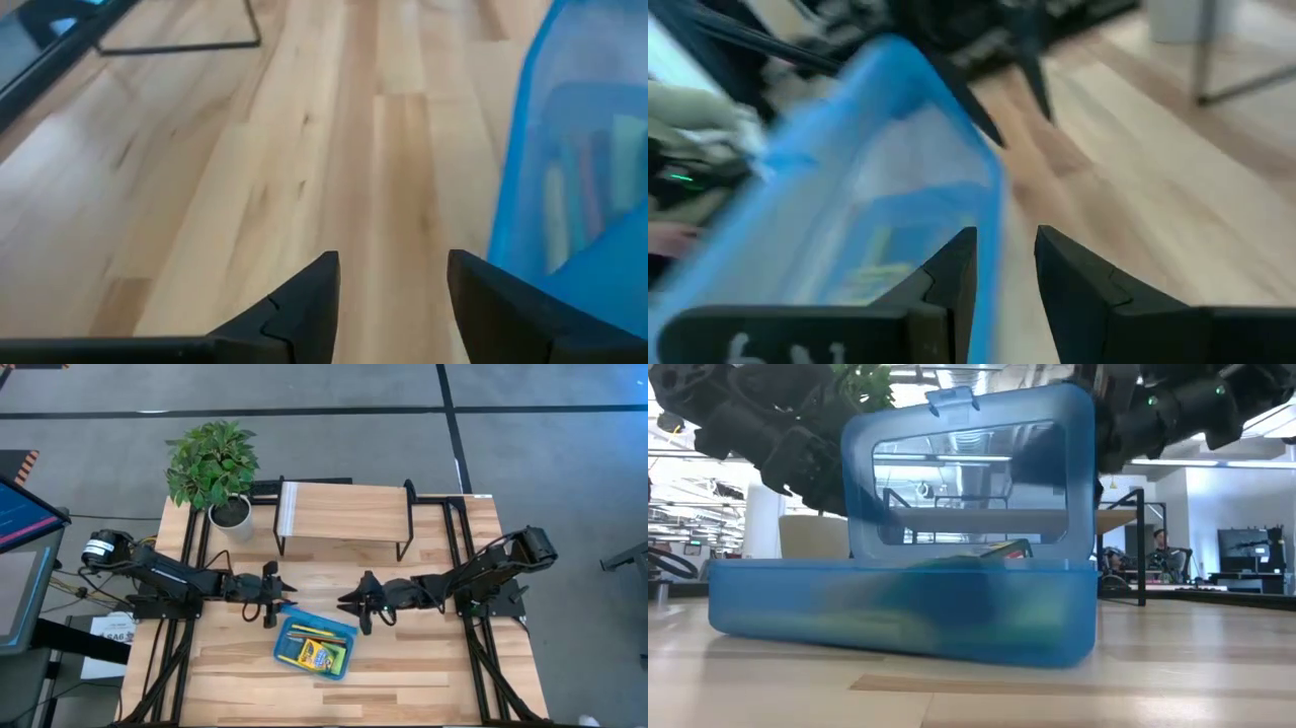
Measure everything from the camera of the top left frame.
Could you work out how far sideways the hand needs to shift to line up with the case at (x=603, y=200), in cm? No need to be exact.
Right: 14 cm.
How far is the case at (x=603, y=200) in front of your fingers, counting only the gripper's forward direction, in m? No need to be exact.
0.11 m.
